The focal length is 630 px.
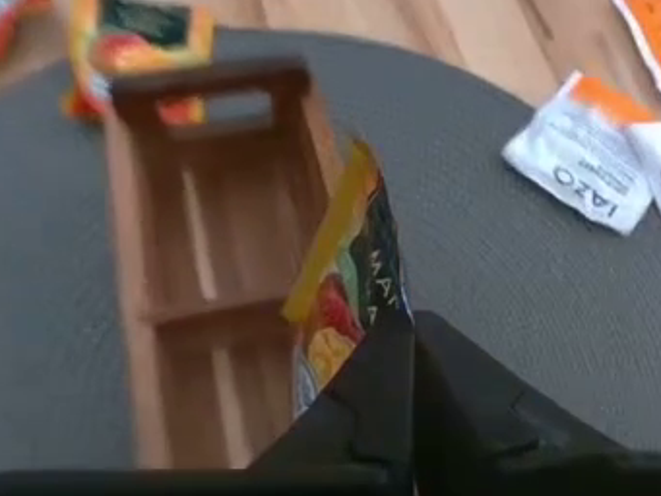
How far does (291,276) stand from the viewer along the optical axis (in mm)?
247

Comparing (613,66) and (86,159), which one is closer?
(86,159)

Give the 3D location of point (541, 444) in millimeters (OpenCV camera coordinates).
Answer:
(21, 19, 61)

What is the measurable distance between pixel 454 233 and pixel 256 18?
15.1 cm

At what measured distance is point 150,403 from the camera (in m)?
0.181

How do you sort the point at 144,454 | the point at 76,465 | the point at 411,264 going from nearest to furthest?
the point at 144,454
the point at 76,465
the point at 411,264

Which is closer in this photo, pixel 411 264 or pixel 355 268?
pixel 355 268

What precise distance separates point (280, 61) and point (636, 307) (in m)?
0.175

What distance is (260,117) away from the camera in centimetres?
24.4

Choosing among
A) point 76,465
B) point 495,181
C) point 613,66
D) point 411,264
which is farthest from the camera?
point 613,66

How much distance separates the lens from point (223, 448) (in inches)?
8.53

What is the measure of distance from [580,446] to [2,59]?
309 millimetres

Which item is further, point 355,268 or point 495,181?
point 495,181

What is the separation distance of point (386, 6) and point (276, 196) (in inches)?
5.27

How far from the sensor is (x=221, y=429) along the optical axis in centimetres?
21.9

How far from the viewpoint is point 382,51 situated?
1.014ft

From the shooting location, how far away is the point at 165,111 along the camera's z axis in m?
0.233

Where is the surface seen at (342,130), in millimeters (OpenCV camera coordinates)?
(5, -54, 286)

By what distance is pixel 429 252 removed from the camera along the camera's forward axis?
262 millimetres

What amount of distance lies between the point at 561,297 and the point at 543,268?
14mm

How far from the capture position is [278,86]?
0.744ft

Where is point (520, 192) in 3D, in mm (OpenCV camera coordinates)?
(85, -25, 278)

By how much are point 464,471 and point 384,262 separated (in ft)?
0.184
